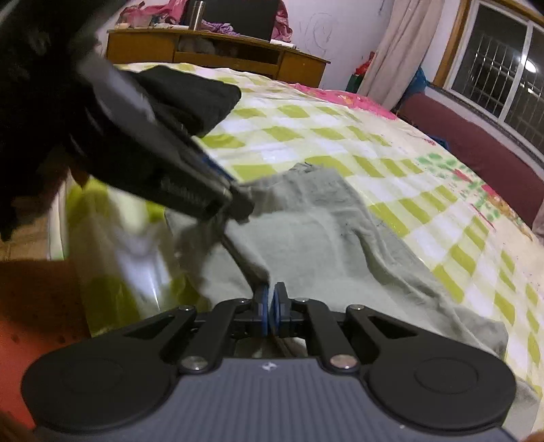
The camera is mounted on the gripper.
> I need the actual distance from the spot at pixel x=271, y=250 to the spot at pixel x=207, y=325, not the on-screen one. Roughly is fine. Tell me briefly.
Approximately 0.09 m.
> For this image, is the spot at pixel x=92, y=190 less than 0.1 m away from the camera?
no
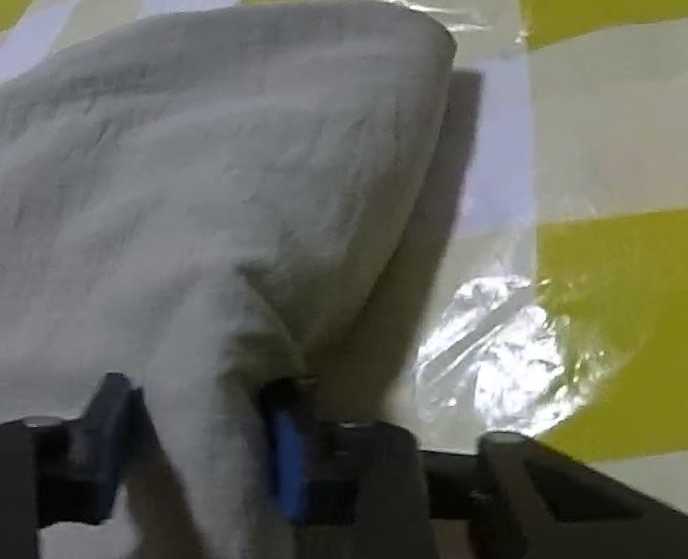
> I need the actual distance from the spot at pixel x=200, y=56 to the spot at pixel x=517, y=70, not the on-screen one. Roughly is fine. Tell me briefly.
Approximately 0.09 m.
> For this image, is the spot at pixel x=468, y=400 less than 0.2 m away from the camera?
yes
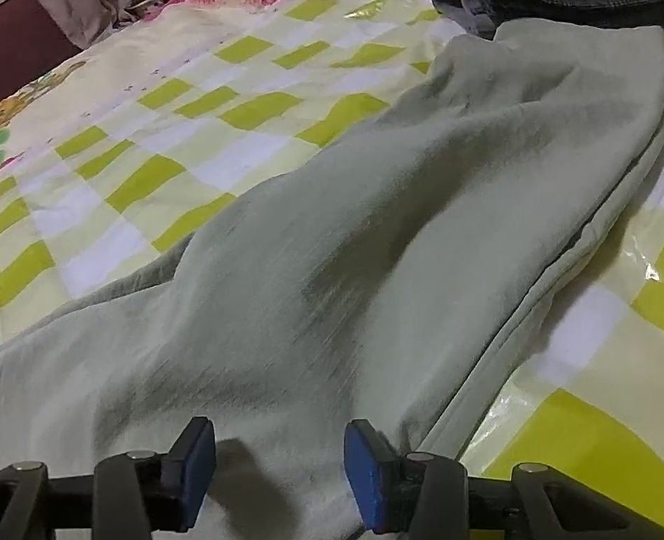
> I need the actual distance from the spot at pixel x=15, y=68 to the spot at pixel x=10, y=131, not the on-screen one. Roughly is fine. Tell me briefly.
Approximately 1.37 m.
> For this image, is the spot at pixel x=537, y=189 less than 0.08 m away from the camera?
no
